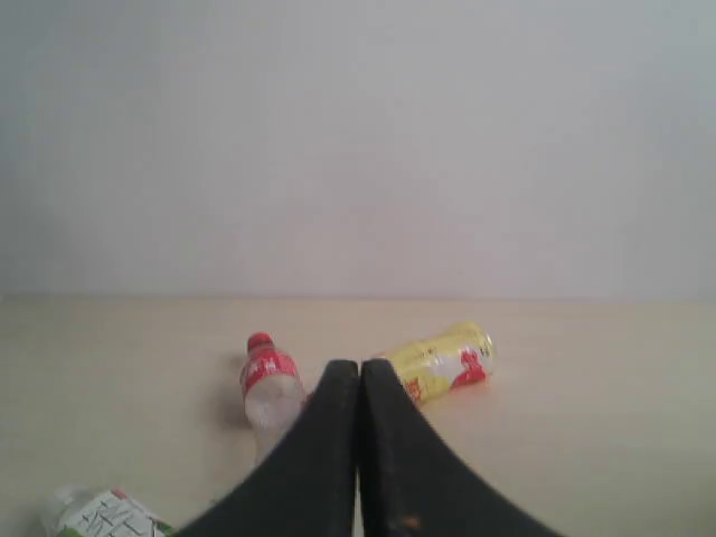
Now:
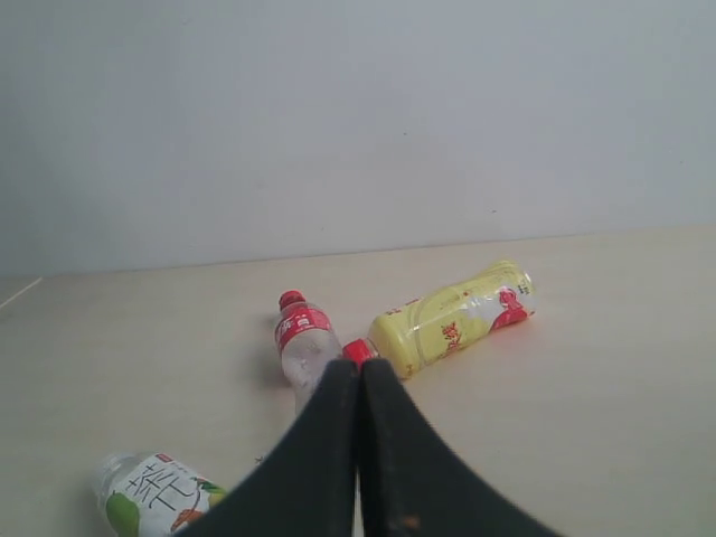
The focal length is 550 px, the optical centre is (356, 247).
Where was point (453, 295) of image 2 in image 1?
[418, 352]
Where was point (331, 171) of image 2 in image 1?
[310, 219]
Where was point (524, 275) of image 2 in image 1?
[486, 338]
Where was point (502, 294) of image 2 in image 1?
[464, 354]
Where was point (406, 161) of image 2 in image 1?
[383, 216]
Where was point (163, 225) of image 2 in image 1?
[138, 255]
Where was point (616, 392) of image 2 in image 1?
[564, 458]
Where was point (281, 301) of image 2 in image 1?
[249, 342]
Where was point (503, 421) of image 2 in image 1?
hidden
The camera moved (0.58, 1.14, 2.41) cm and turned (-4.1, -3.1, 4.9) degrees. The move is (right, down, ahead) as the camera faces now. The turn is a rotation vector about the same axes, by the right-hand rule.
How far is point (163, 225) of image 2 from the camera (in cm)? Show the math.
Same point in image 1: (138, 255)
Lens distortion: small
Without the rotation = (138, 255) rotated by (4.1, 3.1, -4.9) degrees = (171, 233)
Disparity in x = 171 - 163 = 8 px, too small to triangulate
Depth ≈ 89.8 cm
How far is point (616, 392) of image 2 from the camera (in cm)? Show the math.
Same point in image 1: (564, 458)
Lens distortion: small
Without the rotation = (564, 458) rotated by (4.1, 3.1, -4.9) degrees = (609, 399)
Disparity in x = 609 - 616 = -7 px, too small to triangulate
Depth ≈ 45.1 cm
